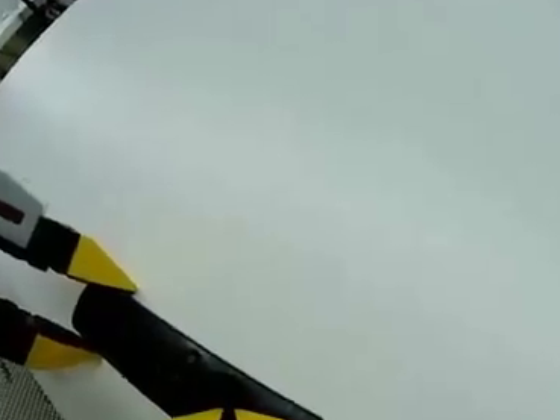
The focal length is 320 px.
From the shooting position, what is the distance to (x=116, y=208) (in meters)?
0.19

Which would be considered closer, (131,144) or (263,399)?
(263,399)

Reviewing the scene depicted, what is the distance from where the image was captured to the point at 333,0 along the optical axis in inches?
9.35

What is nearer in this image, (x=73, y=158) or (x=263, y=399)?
(x=263, y=399)

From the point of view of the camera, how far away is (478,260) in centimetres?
13.0

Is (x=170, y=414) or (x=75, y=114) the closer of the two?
(x=170, y=414)

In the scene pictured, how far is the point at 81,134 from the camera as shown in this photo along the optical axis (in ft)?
0.81

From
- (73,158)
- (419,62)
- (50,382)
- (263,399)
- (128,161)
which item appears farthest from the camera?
(73,158)

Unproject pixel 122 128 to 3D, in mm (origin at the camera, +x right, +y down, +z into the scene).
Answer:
(-123, -70, 230)

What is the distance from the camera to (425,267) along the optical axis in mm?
135

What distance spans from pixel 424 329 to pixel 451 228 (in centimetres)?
5.0

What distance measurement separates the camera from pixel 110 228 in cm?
18.9

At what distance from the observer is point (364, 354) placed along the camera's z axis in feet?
0.41

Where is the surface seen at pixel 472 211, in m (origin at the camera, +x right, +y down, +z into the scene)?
(0.097, -0.003, 0.140)

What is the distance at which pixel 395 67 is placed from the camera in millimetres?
189

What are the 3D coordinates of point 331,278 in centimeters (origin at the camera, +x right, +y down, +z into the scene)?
(2.4, 3.1, 14.4)

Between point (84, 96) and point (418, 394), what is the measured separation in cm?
37.0

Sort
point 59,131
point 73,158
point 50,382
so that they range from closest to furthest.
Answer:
point 50,382 < point 73,158 < point 59,131

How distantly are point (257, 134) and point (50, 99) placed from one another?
0.31 m

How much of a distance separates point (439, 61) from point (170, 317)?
234mm

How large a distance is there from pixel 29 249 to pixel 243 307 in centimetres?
10.5

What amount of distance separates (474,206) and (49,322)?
22.9cm

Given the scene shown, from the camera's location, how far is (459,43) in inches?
7.40
